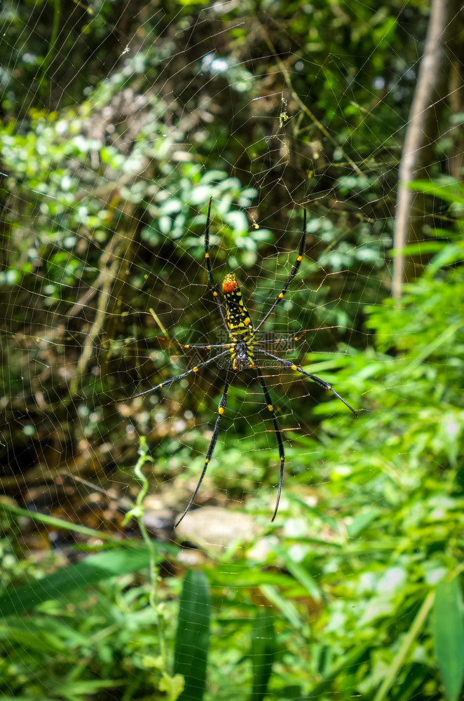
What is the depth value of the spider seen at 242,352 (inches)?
I'd say 9.1 inches.
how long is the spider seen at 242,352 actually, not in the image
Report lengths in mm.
Roughly 150 millimeters.
